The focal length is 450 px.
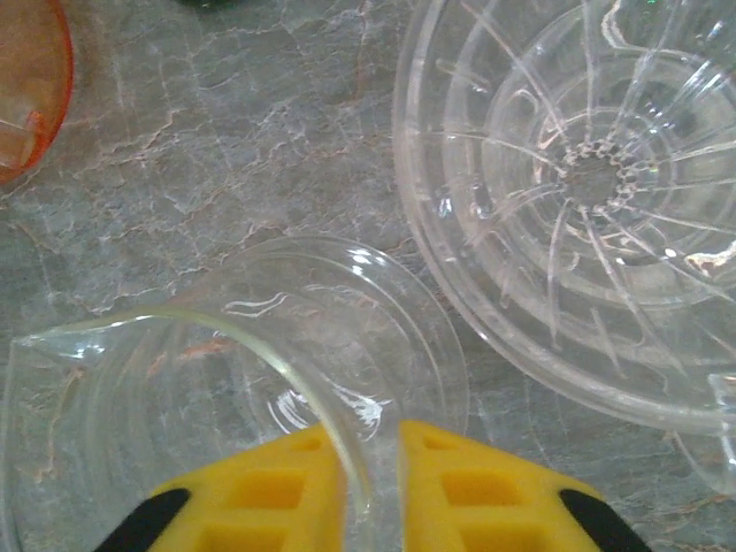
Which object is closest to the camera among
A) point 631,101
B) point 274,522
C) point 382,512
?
point 274,522

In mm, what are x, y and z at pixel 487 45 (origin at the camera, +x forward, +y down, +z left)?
(156, -79, -40)

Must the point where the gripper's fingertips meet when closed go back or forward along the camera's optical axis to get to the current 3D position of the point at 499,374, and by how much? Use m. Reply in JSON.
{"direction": "forward", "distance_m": 0.067}

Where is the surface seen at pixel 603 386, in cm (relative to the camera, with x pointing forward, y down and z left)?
(15.3, 3.9, -7.9)

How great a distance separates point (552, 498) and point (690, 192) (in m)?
0.128

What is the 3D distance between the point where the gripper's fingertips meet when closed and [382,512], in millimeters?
96

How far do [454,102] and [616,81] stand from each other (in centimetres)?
5.3

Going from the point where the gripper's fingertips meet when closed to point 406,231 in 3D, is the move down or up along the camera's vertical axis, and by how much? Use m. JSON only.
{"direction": "up", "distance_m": 0.050}

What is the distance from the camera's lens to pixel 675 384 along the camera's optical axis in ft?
0.487

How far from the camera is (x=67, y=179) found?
19.6cm

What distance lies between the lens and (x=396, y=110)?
0.536 feet

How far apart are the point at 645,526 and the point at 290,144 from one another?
0.611 feet

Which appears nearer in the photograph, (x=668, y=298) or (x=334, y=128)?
(x=668, y=298)

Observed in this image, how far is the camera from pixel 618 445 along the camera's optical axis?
15.3cm

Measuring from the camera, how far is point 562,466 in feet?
0.517

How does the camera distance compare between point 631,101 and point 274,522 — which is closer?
point 274,522

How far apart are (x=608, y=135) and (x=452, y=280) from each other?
7.1cm

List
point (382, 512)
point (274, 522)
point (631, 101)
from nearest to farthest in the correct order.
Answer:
point (274, 522)
point (631, 101)
point (382, 512)

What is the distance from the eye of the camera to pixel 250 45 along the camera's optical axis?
0.174m

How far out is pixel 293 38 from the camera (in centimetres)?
17.0

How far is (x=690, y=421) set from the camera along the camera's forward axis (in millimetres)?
147

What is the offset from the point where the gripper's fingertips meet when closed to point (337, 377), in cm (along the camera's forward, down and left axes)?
(7.9, 0.5, 1.4)

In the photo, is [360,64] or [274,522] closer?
[274,522]

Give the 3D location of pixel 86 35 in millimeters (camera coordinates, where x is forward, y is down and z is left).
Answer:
(190, -101, 122)

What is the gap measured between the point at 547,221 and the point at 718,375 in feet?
0.243

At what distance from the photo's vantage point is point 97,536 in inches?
7.96

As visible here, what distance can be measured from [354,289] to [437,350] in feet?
0.124
